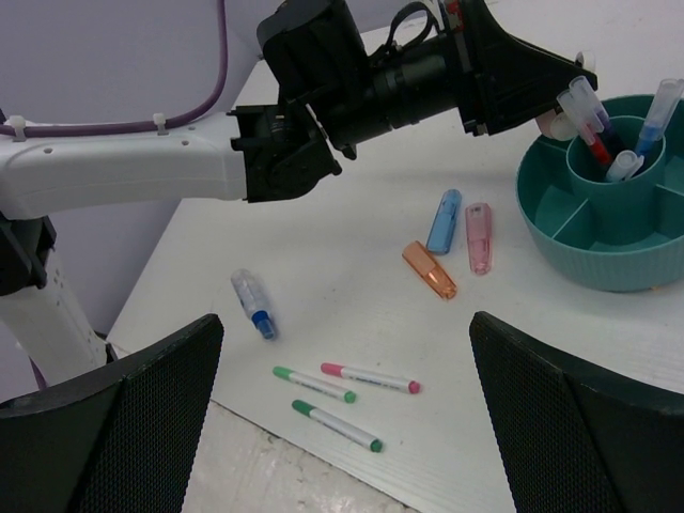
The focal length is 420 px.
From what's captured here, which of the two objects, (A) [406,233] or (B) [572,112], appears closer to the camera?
(B) [572,112]

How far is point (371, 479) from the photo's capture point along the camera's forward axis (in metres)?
0.408

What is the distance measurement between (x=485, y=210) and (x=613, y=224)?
145mm

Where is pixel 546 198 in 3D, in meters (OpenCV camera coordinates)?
(0.189, -0.062, 0.403)

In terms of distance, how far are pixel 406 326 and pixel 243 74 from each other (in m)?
0.816

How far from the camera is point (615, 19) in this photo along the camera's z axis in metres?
0.500

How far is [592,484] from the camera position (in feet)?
0.256

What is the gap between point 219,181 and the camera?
343 millimetres

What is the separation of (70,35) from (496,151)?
750 mm

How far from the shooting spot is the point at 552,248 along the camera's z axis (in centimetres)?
33.6

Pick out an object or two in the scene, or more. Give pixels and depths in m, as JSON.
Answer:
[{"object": "cup", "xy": [599, 262], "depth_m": 0.311}, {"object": "pens", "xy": [370, 377], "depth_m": 0.450}]

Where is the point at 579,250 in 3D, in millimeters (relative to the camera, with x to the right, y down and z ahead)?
(169, -9, 308)

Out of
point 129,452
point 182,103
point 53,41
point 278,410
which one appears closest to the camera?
point 129,452

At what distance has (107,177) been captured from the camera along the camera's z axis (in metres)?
0.319

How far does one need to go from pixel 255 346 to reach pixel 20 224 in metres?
0.310

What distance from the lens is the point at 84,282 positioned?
0.794m

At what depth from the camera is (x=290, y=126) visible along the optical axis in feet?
1.126

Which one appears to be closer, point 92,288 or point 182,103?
point 92,288
